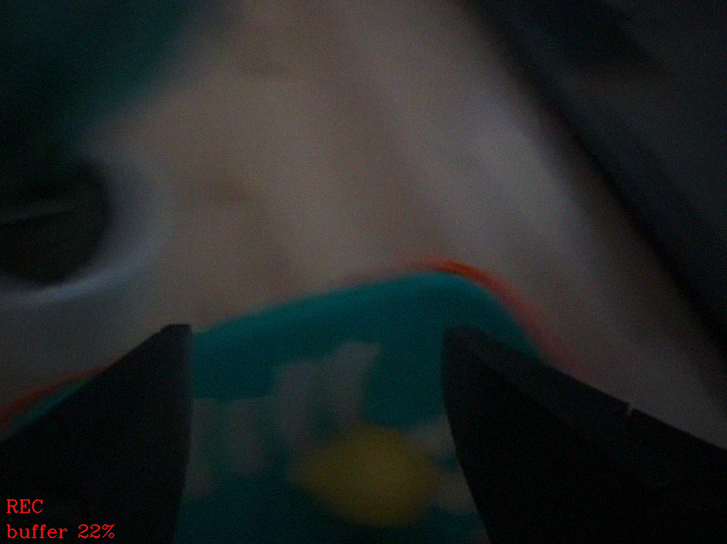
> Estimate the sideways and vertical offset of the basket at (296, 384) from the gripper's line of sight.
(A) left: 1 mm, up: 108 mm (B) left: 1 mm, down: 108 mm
B
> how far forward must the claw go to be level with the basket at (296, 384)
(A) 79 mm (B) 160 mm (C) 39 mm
B
